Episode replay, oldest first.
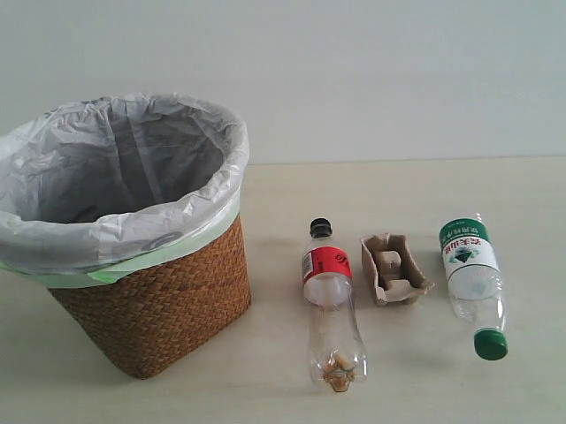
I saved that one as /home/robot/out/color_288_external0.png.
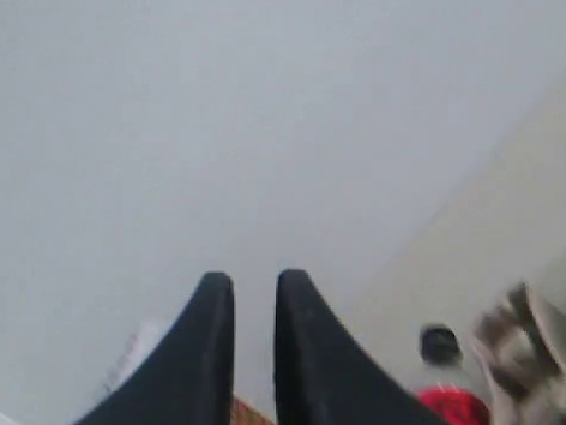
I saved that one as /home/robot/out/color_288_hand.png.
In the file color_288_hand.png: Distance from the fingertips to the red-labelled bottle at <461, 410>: 14in.
